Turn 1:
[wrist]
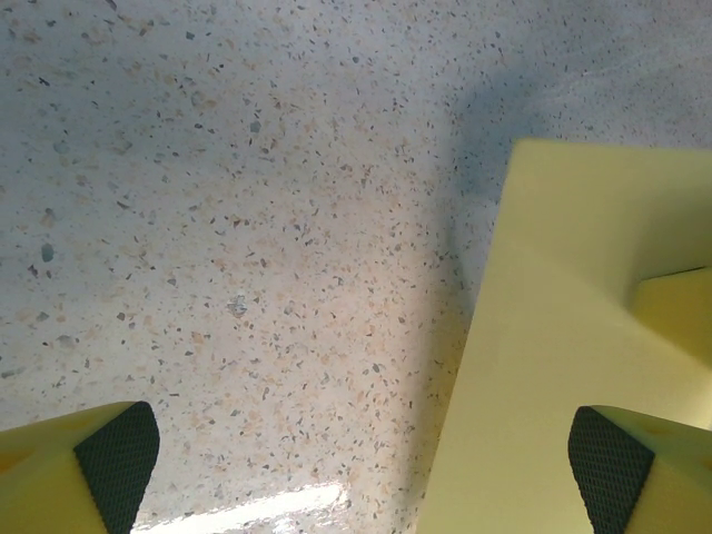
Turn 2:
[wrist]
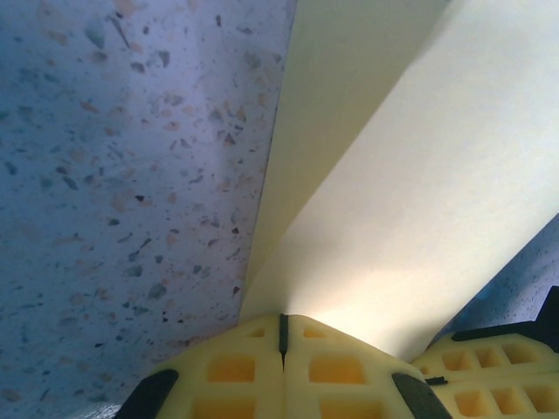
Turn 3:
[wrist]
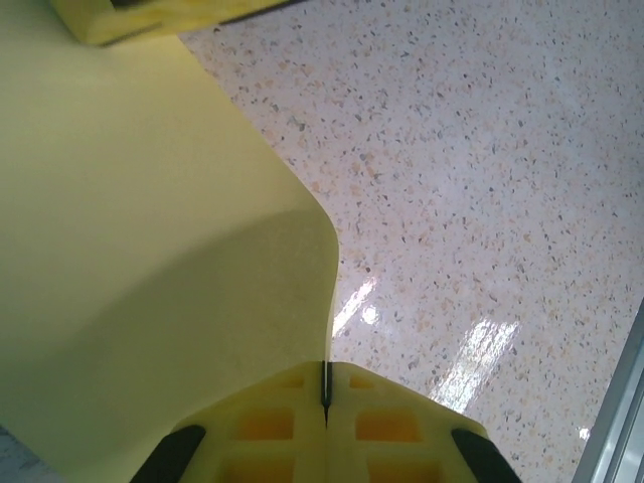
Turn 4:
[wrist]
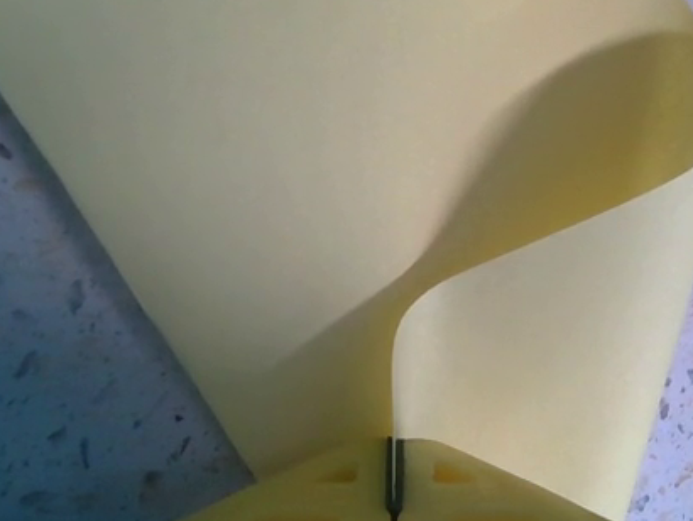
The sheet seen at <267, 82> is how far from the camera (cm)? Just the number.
8.1
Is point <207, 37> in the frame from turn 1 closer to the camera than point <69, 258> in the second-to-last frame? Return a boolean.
false
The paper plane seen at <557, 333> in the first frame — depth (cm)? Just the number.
16.9
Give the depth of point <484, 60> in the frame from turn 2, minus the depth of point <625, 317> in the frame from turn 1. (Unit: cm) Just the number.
-7.3
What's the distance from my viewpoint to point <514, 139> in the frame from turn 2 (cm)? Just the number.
10.4
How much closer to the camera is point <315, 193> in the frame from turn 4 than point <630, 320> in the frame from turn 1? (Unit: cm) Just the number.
7.0
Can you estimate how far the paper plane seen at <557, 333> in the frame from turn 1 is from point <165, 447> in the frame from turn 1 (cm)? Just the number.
15.2
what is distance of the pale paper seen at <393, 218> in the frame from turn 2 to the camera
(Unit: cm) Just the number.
9.6
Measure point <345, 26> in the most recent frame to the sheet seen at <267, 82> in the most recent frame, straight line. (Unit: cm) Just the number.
1.3
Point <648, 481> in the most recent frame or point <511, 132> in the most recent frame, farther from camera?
point <648, 481> in the most recent frame
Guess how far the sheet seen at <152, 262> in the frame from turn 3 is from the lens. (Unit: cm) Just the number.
11.6
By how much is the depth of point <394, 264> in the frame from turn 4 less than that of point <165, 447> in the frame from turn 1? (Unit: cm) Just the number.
5.9
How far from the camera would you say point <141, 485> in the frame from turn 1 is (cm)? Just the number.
8.8
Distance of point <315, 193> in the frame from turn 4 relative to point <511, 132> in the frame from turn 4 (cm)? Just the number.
3.4
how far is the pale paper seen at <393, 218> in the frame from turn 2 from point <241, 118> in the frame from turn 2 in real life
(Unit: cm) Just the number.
5.2
